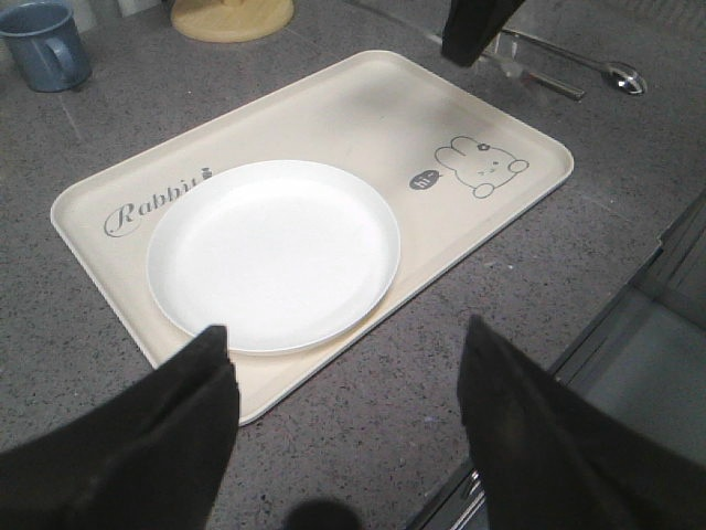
Question: Tell me the distance from the viewpoint to the long-handled spoon seen at x=628, y=81. I need it in cm.
Answer: Around 55.2 centimeters.

Question: Is the separation between the tray seen at x=332, y=110 and the camera under 80 centimeters? Reply YES or NO.
Answer: YES

Question: Is the separation between the surface at x=224, y=135 and the camera under 27 centimeters? Reply YES or NO.
Answer: NO

Question: How far into the scene is the surface at x=584, y=192, counting from the camera (cm)?
Answer: Depth: 45.2 centimeters.

Question: Say whether the surface at x=629, y=409 sits closer to the lens than the surface at x=184, y=444 does. Reply YES or NO.
Answer: NO

Question: Give me the range from the camera to the surface at x=539, y=60. I need it in cm.
Answer: Maybe 58.8 centimeters.

Question: The tray seen at x=332, y=110 and the long-handled spoon seen at x=628, y=81: distance (cm)?
Answer: It comes to 30.1 centimeters.

Question: What's the z-distance of the surface at x=138, y=366 from the camera (cm)?
Answer: I'd estimate 35.4 centimeters.

